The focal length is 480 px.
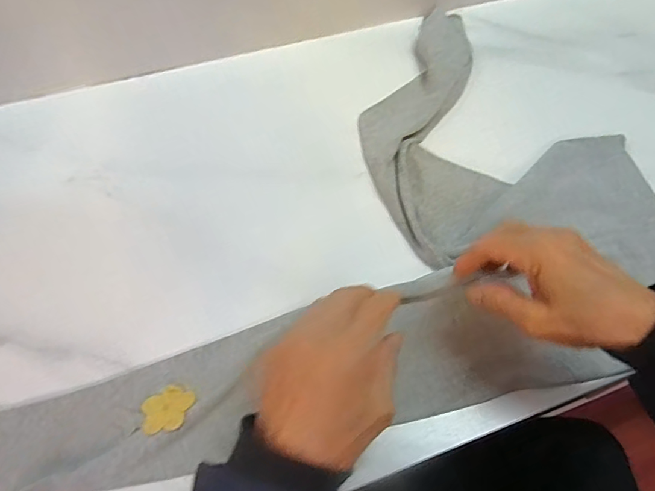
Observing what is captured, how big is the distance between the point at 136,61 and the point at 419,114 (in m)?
0.333

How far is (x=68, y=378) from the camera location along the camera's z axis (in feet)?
1.276

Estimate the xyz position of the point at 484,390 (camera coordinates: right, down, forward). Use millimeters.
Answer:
(128, 118, 364)

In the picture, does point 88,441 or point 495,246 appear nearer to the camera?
point 495,246

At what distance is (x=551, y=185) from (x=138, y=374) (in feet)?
1.361

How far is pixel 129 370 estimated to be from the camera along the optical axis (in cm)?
39.2

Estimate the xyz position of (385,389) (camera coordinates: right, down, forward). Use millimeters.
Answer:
(35, 84, 267)

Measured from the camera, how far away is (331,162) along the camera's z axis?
0.504m

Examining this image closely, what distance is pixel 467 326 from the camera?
395 mm

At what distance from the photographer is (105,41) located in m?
0.576

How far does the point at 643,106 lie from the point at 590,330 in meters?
0.418

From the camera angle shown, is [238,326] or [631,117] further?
[631,117]

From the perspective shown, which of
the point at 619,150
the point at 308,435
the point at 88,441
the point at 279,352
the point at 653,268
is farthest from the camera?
the point at 619,150

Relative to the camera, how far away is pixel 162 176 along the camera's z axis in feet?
1.623

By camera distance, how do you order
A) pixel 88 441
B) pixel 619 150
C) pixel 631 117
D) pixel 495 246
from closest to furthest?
pixel 495 246 < pixel 88 441 < pixel 619 150 < pixel 631 117

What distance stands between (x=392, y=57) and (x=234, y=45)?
0.647 feet

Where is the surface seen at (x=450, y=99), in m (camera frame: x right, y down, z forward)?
(0.138, -0.157, 0.528)

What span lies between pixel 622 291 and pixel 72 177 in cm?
48.6

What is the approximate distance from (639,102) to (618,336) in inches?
16.54

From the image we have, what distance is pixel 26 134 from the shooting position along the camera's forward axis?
0.514 metres

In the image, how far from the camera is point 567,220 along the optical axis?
44.5 cm

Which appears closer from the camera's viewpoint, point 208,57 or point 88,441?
point 88,441

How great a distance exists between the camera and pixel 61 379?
0.389 metres
